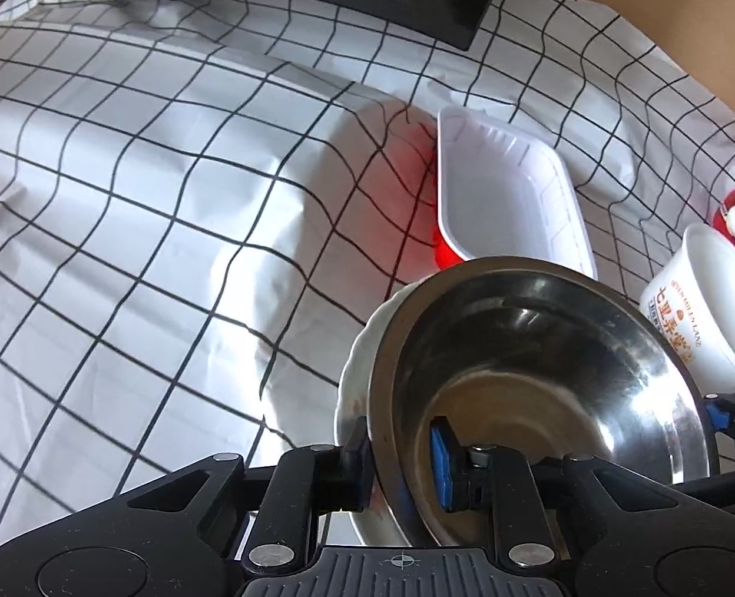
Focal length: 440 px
ok so the spot at (620, 141) and the spot at (246, 431), which one is further away from the camera in this shot
Answer:
the spot at (620, 141)
How much further from the lens than the spot at (434, 316) is the spot at (110, 154)?
Answer:
roughly 49 mm
The spot at (466, 268) — depth?
Answer:
roughly 172 mm
